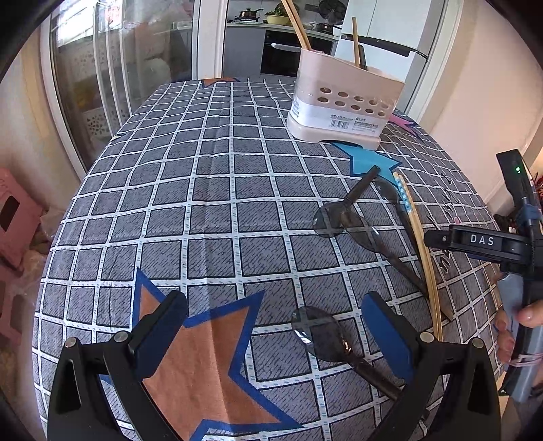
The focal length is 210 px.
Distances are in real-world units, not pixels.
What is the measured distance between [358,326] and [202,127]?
1.030ft

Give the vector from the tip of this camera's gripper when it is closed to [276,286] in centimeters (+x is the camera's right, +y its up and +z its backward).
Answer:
(0.2, -0.5, -2.1)

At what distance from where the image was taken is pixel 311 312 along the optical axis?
0.143 m

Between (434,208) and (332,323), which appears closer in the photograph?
(332,323)

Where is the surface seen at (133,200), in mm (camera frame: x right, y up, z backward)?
(-147, 33, -183)

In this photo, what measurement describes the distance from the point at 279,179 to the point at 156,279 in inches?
6.13

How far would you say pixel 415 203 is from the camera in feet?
0.778

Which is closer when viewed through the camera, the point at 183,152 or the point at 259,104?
the point at 183,152

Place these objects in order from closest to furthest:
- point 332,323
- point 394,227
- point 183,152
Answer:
point 332,323 < point 394,227 < point 183,152

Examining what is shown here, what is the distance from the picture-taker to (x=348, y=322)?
14.1 cm

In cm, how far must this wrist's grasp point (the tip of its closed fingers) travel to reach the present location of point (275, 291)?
2.0

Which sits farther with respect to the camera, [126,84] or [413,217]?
[126,84]

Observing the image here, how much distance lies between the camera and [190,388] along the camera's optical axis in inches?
3.94

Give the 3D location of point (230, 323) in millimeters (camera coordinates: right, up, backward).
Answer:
(-29, -62, -131)

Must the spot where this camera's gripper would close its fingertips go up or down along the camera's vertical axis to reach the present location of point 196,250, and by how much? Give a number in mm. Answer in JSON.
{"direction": "up", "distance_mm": 20}

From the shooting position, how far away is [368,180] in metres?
0.244

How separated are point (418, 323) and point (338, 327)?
3.27 inches

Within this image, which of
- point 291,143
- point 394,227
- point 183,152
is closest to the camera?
point 394,227

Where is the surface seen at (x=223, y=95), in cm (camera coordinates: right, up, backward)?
(-10.5, 28.7, -36.3)

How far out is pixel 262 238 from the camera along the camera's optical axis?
0.174 metres

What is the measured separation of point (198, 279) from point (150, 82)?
28.22 inches

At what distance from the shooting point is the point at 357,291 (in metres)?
0.157

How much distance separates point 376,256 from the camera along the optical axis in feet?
0.587

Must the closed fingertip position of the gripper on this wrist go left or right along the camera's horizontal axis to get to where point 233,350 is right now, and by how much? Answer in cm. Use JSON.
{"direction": "left", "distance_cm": 2.6}

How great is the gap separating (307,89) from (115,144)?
11.87 inches

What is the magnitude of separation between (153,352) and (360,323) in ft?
0.462

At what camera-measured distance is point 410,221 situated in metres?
0.209
